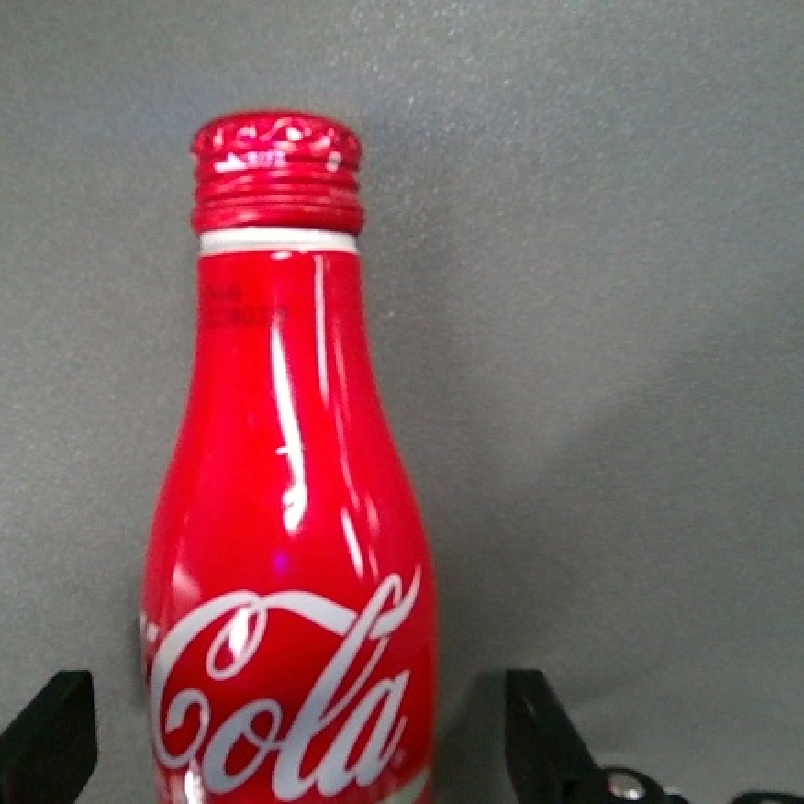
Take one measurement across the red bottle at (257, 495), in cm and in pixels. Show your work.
True size: about 4.1 cm
Endpoints: (160, 495), (412, 495)
Size in the image = 412 - 160 = 252 px
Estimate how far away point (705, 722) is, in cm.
15.5
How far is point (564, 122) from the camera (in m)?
0.140
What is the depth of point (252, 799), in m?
0.104
